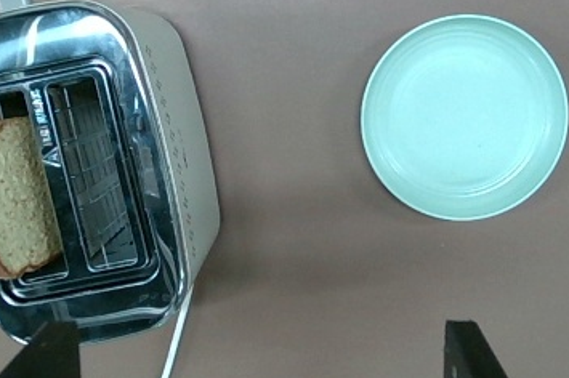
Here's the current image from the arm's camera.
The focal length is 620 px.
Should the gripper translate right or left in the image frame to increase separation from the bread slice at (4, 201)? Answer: right
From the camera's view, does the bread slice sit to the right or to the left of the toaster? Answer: left
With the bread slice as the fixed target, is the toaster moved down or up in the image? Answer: down
